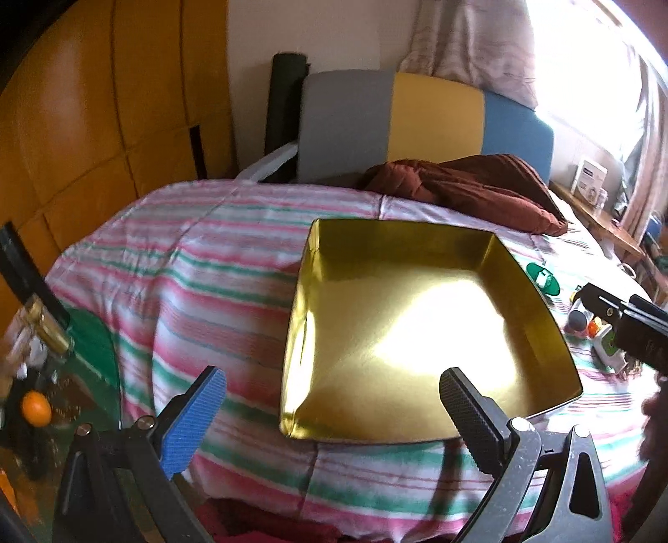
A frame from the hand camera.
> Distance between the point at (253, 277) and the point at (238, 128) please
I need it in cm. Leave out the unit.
131.6
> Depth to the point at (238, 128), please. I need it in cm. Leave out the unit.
117.8
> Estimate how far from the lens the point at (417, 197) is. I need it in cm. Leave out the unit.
49.9
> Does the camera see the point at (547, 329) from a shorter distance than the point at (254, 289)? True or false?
true
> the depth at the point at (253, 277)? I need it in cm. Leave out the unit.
33.5
